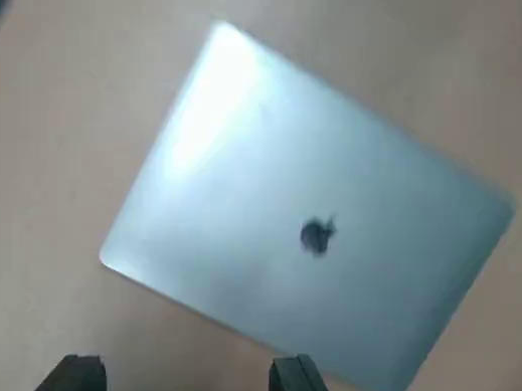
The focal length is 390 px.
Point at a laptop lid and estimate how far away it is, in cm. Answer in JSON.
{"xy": [283, 213], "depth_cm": 32.8}
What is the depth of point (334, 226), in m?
0.332
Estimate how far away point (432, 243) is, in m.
0.342
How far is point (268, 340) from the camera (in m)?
0.349
